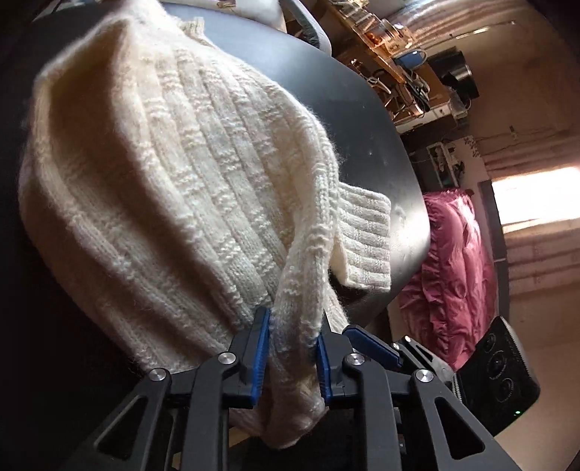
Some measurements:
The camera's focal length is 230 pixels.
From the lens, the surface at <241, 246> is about 131 millimeters away.
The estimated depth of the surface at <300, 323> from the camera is 102 millimeters.
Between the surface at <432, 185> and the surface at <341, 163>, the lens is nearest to the surface at <341, 163>.
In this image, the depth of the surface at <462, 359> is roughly 805 millimeters.
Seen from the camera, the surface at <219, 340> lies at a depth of 116 millimeters.
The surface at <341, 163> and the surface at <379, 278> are 166 millimeters apart.
